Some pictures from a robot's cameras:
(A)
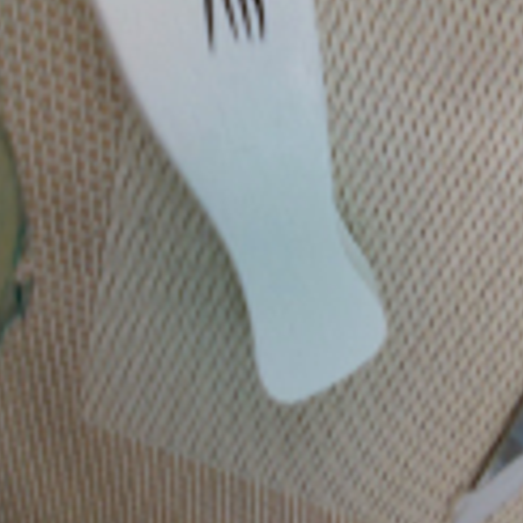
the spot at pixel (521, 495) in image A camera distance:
117mm
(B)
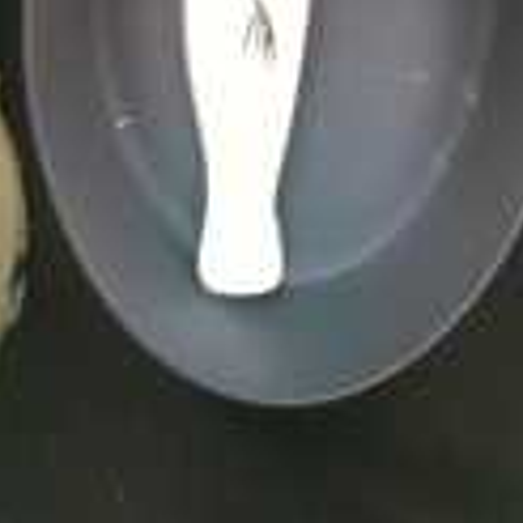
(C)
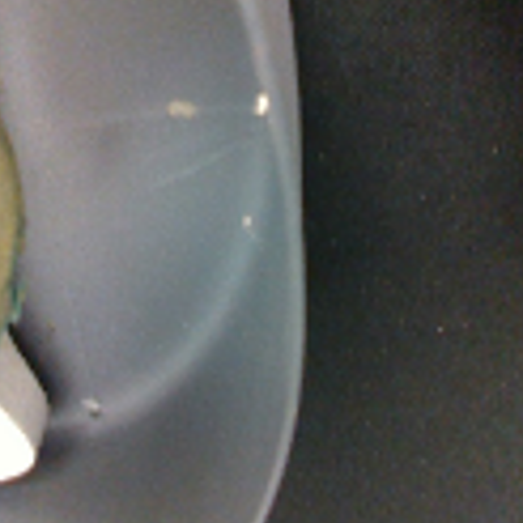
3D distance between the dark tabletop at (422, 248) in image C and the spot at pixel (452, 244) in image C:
5mm
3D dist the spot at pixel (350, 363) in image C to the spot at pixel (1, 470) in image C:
71mm
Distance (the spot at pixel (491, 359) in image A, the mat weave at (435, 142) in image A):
37mm
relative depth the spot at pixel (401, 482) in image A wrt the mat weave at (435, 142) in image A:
26mm
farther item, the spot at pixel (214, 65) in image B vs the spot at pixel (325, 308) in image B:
the spot at pixel (325, 308) in image B
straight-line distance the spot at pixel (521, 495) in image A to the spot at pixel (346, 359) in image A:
59mm
